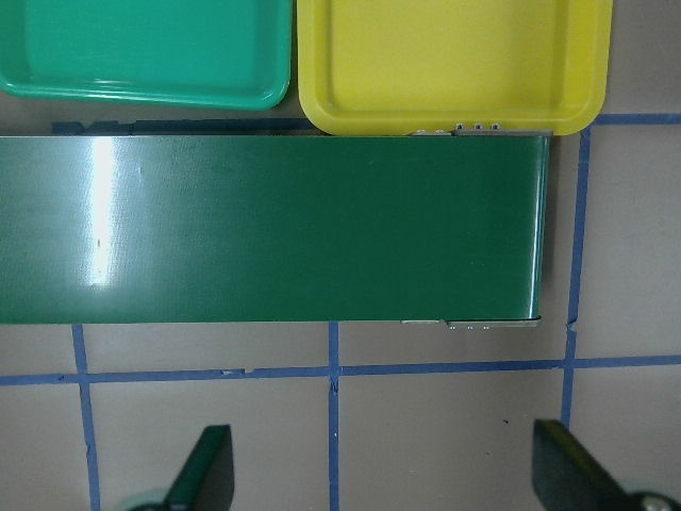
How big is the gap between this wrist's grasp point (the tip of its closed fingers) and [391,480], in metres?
0.399

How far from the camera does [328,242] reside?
39.6 cm

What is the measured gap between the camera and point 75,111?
43.8cm

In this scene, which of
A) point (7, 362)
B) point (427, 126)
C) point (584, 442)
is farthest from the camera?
point (584, 442)

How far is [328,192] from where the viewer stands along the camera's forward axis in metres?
0.390

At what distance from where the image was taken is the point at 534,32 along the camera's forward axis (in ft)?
1.442

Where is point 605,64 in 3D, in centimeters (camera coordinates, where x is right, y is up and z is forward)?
(22.8, 16.6, 42.4)

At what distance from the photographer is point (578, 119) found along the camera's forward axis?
0.430 m

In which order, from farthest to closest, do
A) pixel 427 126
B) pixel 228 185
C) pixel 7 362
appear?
1. pixel 7 362
2. pixel 427 126
3. pixel 228 185

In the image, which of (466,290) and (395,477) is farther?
(395,477)

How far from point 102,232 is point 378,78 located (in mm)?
267

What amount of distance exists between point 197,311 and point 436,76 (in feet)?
0.958

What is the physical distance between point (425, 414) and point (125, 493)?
319 mm

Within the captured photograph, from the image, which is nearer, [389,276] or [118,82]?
[389,276]

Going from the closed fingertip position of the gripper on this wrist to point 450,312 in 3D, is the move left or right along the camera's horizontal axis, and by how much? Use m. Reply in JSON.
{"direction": "right", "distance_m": 0.078}

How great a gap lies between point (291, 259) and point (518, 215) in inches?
7.36

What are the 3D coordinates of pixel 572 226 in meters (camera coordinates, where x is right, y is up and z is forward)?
(0.222, 0.030, 0.474)

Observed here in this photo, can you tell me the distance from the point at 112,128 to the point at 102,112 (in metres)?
0.016

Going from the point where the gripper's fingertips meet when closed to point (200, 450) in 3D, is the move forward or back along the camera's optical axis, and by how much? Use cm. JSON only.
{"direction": "back", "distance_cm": 3.2}

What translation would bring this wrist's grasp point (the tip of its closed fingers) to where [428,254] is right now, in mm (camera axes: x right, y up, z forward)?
(58, 60, 241)

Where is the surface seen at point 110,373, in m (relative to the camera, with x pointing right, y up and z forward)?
(-0.226, -0.113, 0.482)

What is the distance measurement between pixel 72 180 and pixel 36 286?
3.59 inches

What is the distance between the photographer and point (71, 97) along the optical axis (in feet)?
1.361

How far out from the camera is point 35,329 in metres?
0.471

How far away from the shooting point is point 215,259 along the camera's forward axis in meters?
0.395

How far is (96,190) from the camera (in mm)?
383

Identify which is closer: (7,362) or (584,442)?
(7,362)
